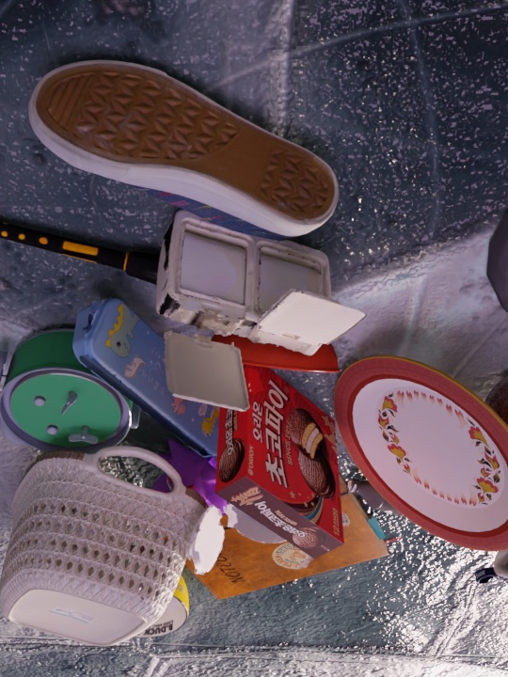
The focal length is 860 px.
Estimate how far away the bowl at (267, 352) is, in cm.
76.7
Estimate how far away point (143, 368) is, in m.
0.772
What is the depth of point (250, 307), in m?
0.622
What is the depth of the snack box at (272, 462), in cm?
81.7
